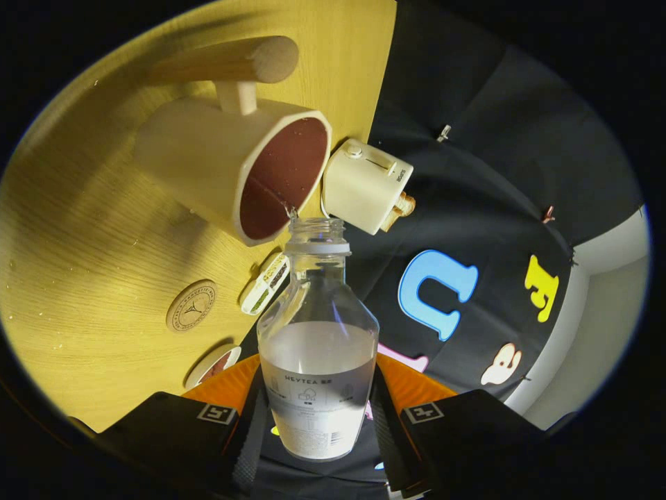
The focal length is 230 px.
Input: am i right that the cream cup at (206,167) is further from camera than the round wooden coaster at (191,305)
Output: no
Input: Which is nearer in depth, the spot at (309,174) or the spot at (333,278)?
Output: the spot at (333,278)
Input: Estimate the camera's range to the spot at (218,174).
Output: 62 mm
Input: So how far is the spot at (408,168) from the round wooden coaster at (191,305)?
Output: 447 mm
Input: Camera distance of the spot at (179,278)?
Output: 197 mm
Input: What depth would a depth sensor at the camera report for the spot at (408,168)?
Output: 403 mm
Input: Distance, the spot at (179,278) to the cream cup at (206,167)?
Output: 191 mm
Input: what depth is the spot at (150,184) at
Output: 122 mm
